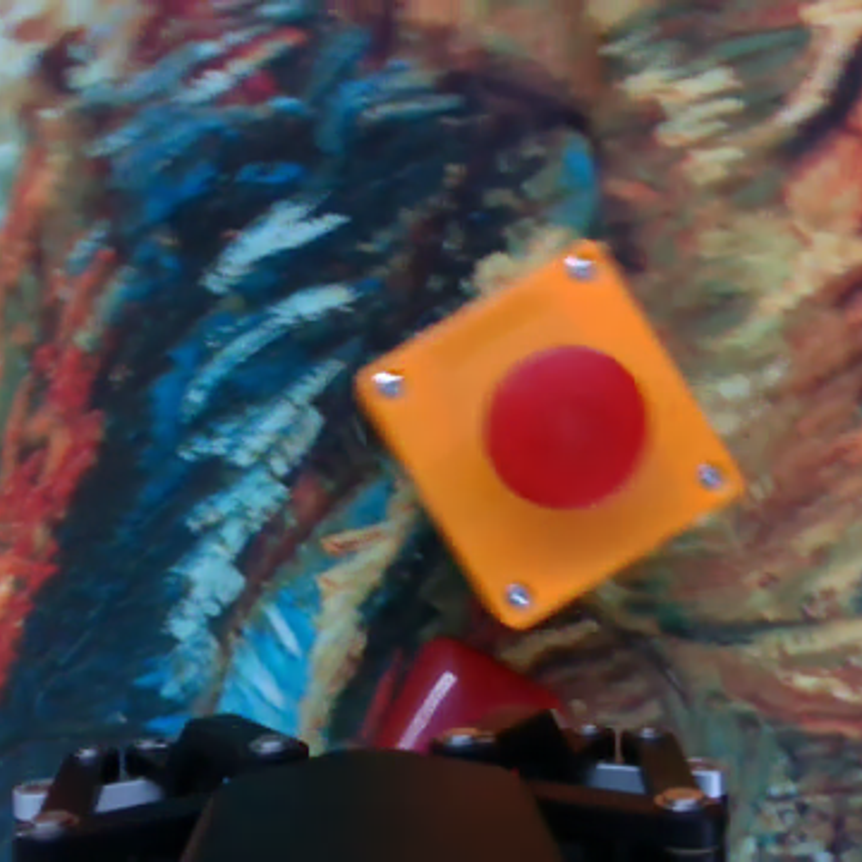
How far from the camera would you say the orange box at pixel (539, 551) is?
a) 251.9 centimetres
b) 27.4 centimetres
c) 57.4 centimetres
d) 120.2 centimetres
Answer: b)
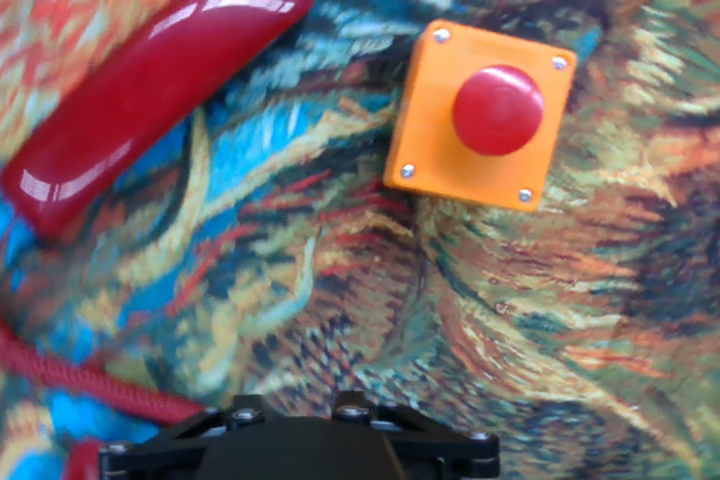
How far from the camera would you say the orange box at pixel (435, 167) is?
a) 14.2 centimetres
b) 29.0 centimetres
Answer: b)
